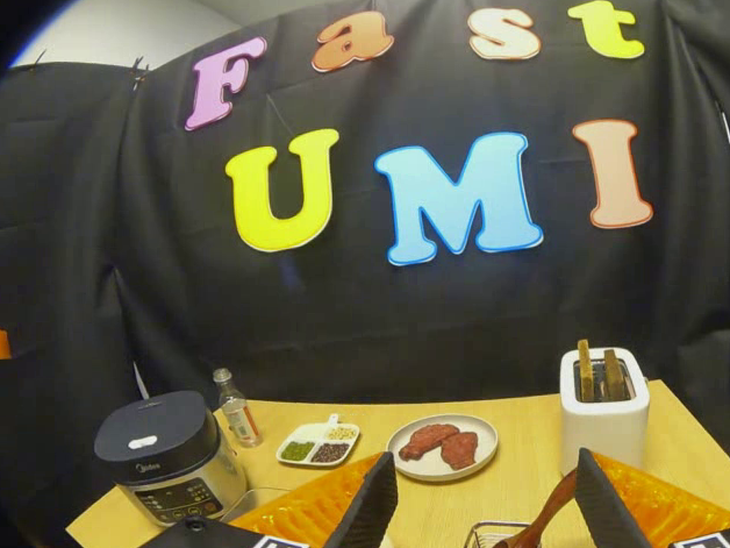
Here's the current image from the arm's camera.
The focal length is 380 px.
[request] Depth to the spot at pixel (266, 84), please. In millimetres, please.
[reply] roughly 937 millimetres
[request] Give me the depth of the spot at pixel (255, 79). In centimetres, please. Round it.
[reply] roughly 95 centimetres
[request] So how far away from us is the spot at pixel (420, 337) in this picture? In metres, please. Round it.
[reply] roughly 0.85 metres
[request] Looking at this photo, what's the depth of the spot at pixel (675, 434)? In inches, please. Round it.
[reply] roughly 16 inches
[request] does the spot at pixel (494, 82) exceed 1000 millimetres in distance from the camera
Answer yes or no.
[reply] no
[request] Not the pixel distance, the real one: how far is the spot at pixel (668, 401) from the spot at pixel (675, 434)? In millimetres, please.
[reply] roughly 127 millimetres
